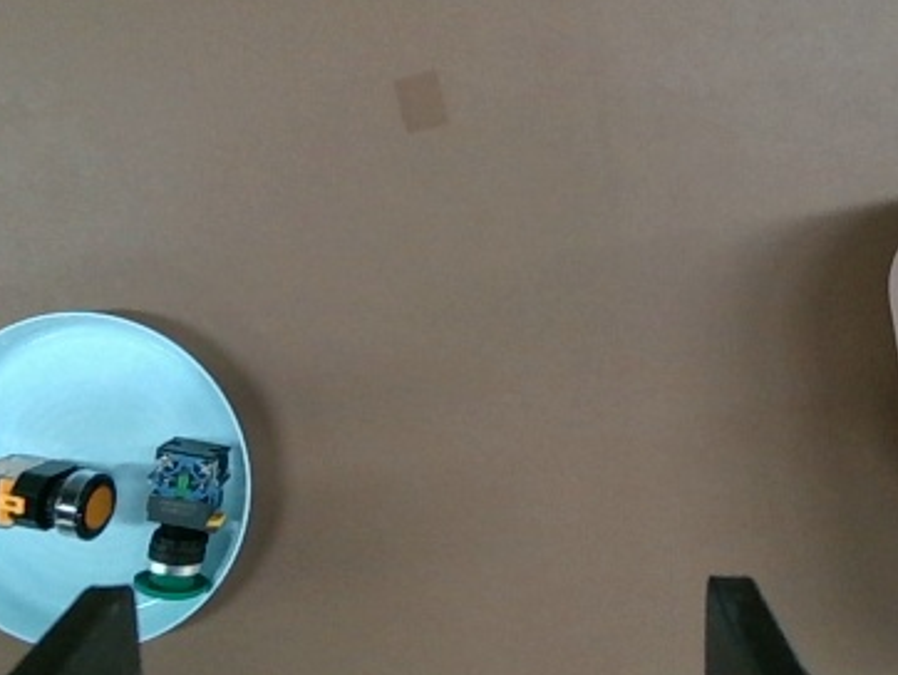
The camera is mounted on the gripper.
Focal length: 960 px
The white plate at (88, 388) right of the gripper?
Answer: no
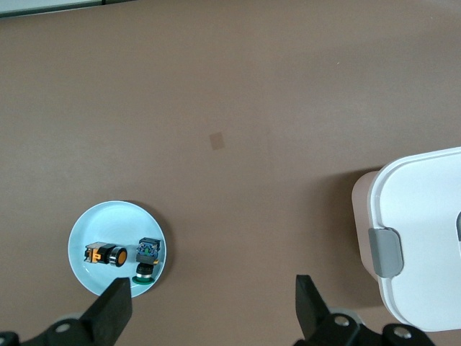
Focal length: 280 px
The white plate at (119, 223) right of the gripper?
Answer: no
